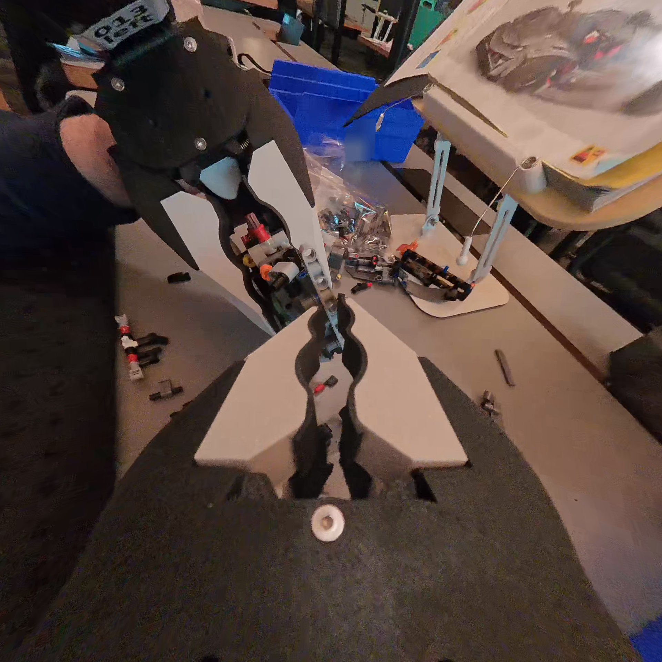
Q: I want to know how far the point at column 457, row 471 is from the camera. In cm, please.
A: 6.2 cm.
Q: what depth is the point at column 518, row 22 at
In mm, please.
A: 282 mm.
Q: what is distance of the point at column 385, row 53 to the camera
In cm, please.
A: 230.2 cm.
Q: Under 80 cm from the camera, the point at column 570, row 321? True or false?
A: True.
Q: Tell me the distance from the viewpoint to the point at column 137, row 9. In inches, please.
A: 4.3 in.
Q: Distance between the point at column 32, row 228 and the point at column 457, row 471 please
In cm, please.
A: 36.3 cm.
